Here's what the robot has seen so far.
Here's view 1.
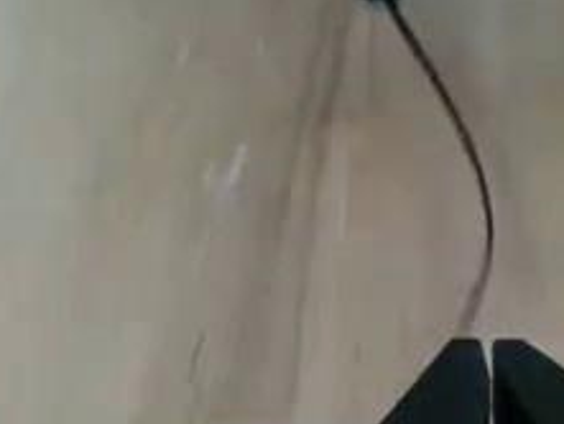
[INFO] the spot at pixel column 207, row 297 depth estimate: 8.3 inches.
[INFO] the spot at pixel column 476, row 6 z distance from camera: 10.4 inches.
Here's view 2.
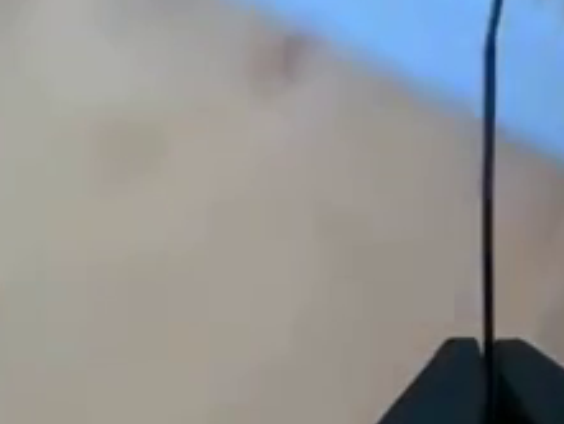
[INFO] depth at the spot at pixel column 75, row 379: 8.0 inches.
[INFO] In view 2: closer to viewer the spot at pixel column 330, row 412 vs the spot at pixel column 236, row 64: The spot at pixel column 330, row 412.
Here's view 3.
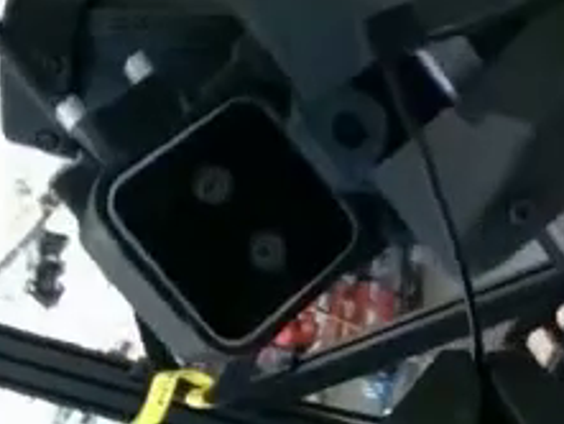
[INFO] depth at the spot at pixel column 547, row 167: 5.5 inches.
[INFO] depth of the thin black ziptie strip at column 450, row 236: 6.0 inches.
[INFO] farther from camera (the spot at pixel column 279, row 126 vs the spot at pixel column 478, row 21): The spot at pixel column 279, row 126.
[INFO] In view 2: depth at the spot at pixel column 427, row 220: 10.8 inches.
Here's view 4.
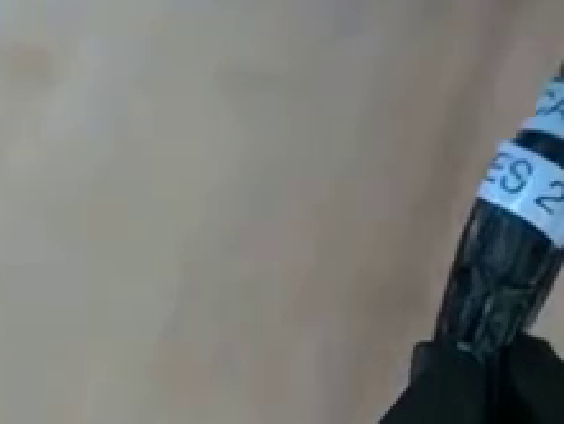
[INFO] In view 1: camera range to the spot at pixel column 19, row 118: 10.2 inches.
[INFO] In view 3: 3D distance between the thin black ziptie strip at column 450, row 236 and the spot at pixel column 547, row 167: 0.9 inches.
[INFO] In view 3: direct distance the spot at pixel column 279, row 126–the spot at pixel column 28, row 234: 198.0 inches.
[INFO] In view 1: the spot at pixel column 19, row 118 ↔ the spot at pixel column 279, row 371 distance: 4.7 inches.
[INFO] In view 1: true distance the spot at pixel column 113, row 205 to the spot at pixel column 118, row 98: 1.6 inches.
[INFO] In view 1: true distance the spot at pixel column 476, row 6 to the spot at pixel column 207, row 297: 5.2 inches.
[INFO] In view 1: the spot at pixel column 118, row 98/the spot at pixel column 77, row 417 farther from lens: The spot at pixel column 118, row 98.
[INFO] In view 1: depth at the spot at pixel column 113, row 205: 9.2 inches.
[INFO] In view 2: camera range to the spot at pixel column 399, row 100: 12.9 inches.
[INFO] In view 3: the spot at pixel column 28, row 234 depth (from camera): 197.3 inches.
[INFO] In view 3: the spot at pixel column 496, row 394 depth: 3.4 inches.
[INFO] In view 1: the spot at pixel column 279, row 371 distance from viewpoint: 7.6 inches.
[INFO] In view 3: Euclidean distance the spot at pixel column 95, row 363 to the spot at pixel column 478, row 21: 19.1 inches.
